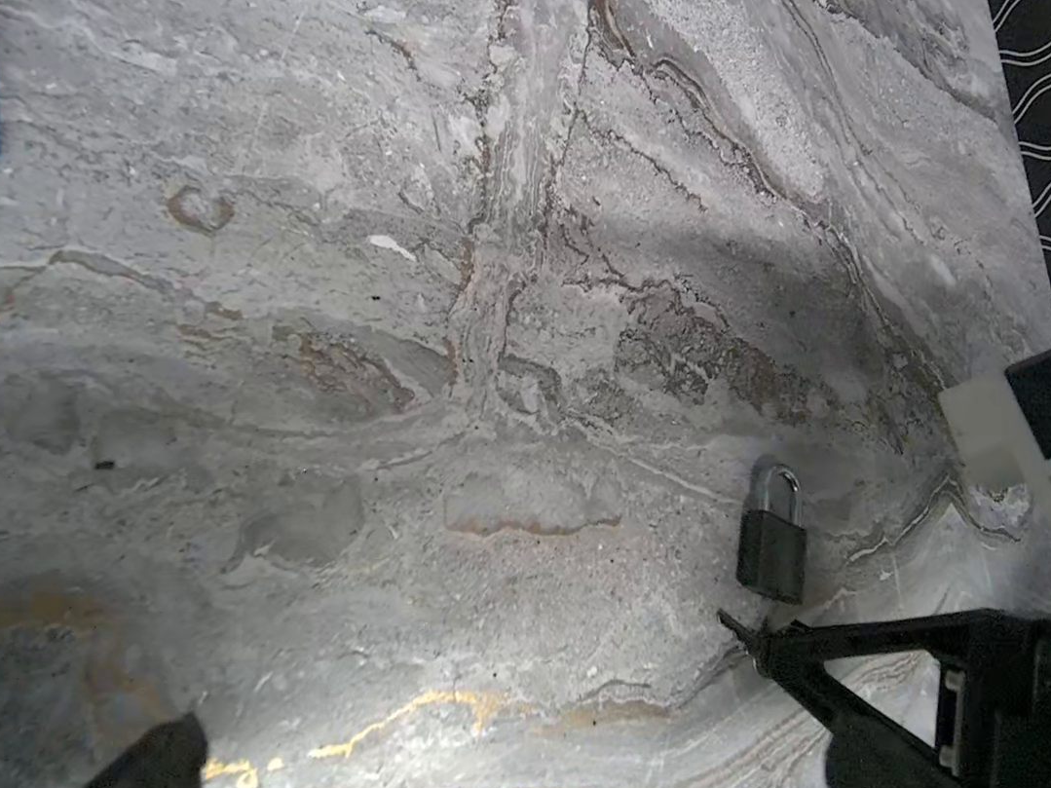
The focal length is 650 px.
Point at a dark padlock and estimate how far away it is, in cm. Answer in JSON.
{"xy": [770, 559], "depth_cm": 25.5}
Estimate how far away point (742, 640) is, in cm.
25.2
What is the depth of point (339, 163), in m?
0.186
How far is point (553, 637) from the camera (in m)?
0.203
